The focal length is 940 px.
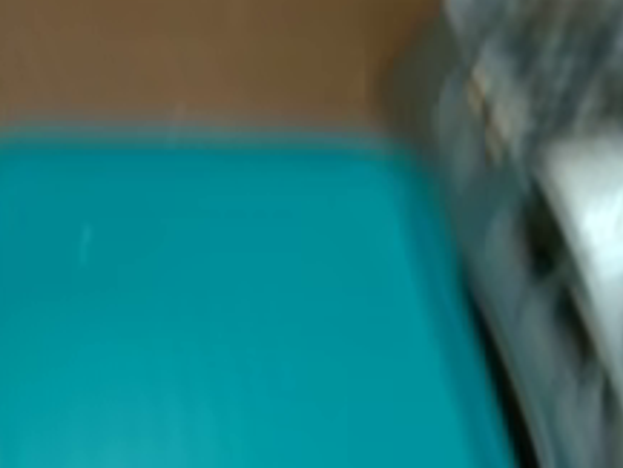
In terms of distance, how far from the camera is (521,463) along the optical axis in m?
0.56

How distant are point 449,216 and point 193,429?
219mm

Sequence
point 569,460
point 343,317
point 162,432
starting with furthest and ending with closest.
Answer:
point 343,317 > point 569,460 > point 162,432

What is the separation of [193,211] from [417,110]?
16.9cm

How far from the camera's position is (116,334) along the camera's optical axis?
0.51 metres

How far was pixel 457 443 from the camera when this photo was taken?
560 millimetres

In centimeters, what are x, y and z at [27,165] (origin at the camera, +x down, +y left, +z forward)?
(-4.2, 17.1, 54.3)

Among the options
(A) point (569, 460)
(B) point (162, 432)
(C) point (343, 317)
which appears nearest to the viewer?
(B) point (162, 432)

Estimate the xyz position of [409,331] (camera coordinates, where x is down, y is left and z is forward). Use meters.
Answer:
(0.059, -0.056, 0.586)

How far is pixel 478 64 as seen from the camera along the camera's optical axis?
0.59m

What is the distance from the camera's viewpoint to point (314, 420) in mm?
532

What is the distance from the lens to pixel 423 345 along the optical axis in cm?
58.4

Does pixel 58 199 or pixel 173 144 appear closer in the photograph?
pixel 58 199

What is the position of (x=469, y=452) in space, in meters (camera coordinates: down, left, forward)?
(0.125, -0.087, 0.559)

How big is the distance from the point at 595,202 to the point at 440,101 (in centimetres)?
13.4

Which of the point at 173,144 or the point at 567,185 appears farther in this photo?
the point at 173,144

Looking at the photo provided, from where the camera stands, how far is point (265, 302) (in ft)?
1.83

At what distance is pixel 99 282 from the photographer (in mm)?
523

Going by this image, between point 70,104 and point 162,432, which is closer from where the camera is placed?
point 162,432

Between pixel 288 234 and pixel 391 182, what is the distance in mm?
87

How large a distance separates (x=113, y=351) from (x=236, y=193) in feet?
0.45

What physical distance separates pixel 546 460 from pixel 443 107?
0.729ft

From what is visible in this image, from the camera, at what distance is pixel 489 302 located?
1.904ft
